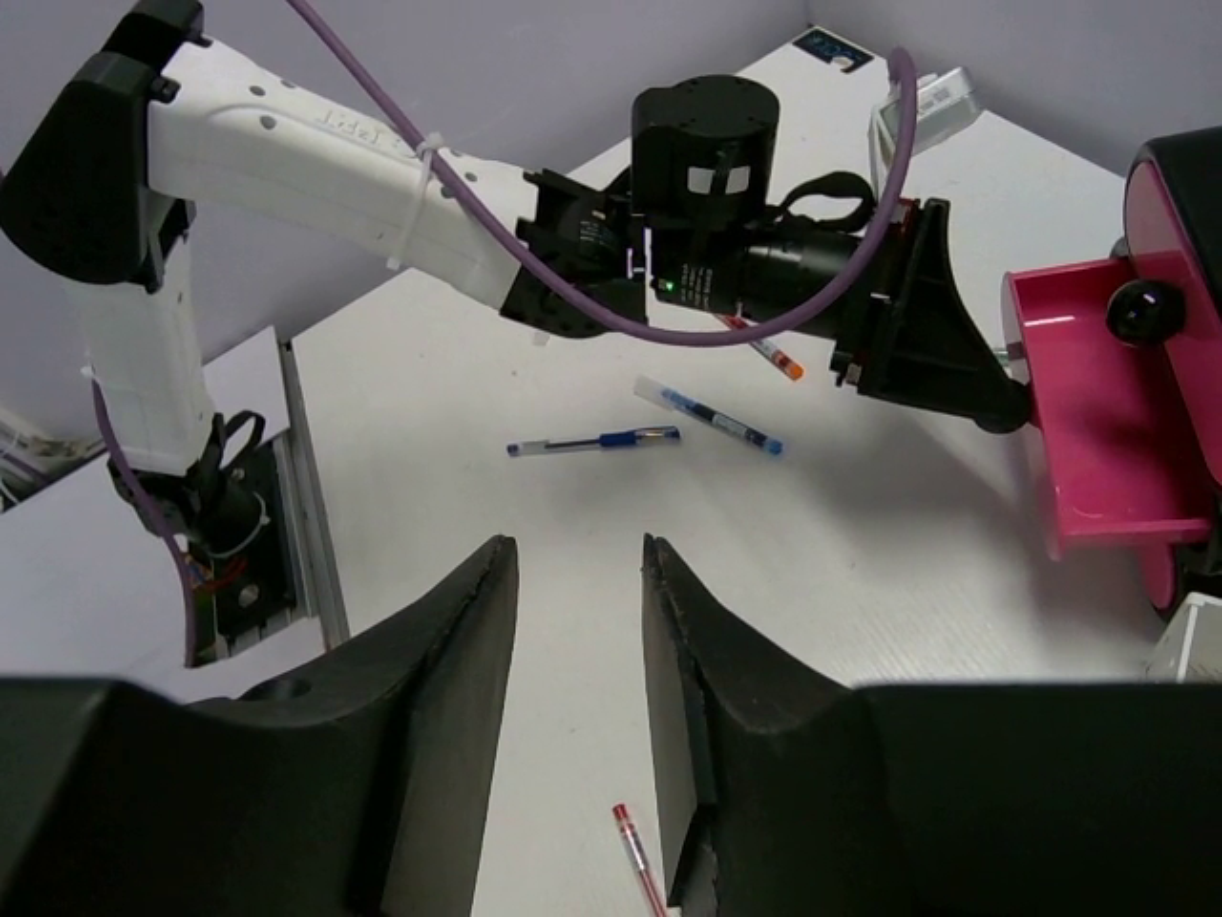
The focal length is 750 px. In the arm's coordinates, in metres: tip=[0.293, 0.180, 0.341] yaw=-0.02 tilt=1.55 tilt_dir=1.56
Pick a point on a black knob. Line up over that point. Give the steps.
Black knob: at (1148, 306)
Where the gripper would land: (792, 862)
Offset right in the image ≈ 0.201 m
Offset up in the image ≈ 0.176 m
Image right, in the arm's axes = (cos(yaw), sin(yaw)) = (cos(-0.02), sin(-0.02)) = (1.000, -0.020)
Image up, in the arm's axes = (-sin(yaw), cos(yaw)) = (0.020, 1.000)
Move = offset right × image right + offset up × image up = 0.201 × (1.000, -0.020) + 0.176 × (0.020, 1.000) = (0.205, 0.172) m
Target = tip + move = (0.293, 0.180) + (0.205, 0.172) = (0.498, 0.352) m
Length of the move = √(0.205² + 0.172²) = 0.268 m
Lined up before the move (within 0.02 m)? 0.268 ≥ 0.02, so no
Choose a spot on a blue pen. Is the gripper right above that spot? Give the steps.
Blue pen: at (652, 434)
Where the gripper would land: (792, 862)
Offset right in the image ≈ -0.065 m
Offset up in the image ≈ 0.302 m
Image right, in the arm's axes = (cos(yaw), sin(yaw)) = (cos(-0.02), sin(-0.02)) = (1.000, -0.020)
Image up, in the arm's axes = (-sin(yaw), cos(yaw)) = (0.020, 1.000)
Move = offset right × image right + offset up × image up = -0.065 × (1.000, -0.020) + 0.302 × (0.020, 1.000) = (-0.059, 0.303) m
Target = tip + move = (0.293, 0.180) + (-0.059, 0.303) = (0.234, 0.483) m
Length of the move = √((-0.059)² + 0.303²) = 0.309 m
Lined up (within 0.02 m)? 0.309 ≥ 0.02, so no
